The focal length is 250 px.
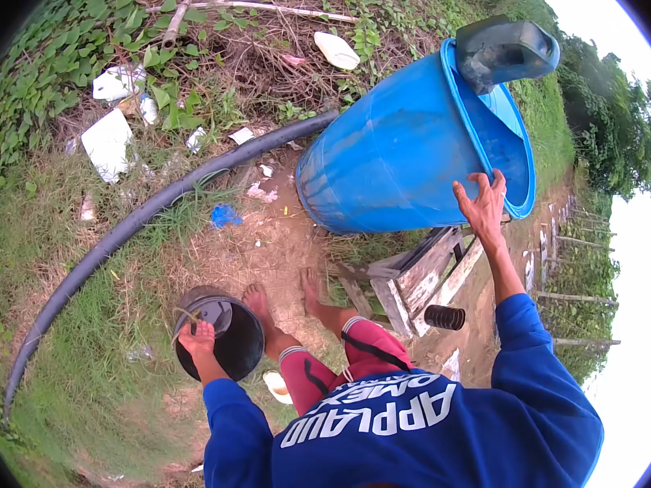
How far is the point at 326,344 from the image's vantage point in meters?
1.33

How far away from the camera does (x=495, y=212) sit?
403 mm

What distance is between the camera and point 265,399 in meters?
1.15

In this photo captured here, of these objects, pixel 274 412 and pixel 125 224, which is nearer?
pixel 125 224

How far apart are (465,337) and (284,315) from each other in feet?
8.45

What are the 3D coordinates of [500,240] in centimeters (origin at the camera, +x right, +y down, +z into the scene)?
(32.6, -1.0, 38.3)

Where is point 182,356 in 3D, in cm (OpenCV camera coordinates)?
(-44.1, 34.2, 61.9)

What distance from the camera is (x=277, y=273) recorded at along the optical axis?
3.815 ft

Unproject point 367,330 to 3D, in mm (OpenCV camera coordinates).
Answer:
(121, 251, 691)

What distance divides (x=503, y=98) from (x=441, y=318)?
897mm

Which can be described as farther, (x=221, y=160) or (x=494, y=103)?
(x=221, y=160)

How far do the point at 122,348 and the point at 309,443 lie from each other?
0.87m

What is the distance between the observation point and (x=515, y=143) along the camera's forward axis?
71.1cm

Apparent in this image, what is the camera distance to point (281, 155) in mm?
1176

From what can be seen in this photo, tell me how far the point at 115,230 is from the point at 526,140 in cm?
160.8

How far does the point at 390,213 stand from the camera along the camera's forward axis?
888 mm

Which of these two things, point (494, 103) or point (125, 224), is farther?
point (125, 224)

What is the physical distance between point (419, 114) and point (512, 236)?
13.210 ft

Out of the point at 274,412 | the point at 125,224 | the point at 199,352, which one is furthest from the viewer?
the point at 274,412

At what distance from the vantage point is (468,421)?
170 millimetres

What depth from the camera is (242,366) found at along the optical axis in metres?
0.77

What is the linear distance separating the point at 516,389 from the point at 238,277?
3.562 feet

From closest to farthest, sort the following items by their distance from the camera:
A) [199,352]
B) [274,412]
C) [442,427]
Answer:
[442,427], [199,352], [274,412]
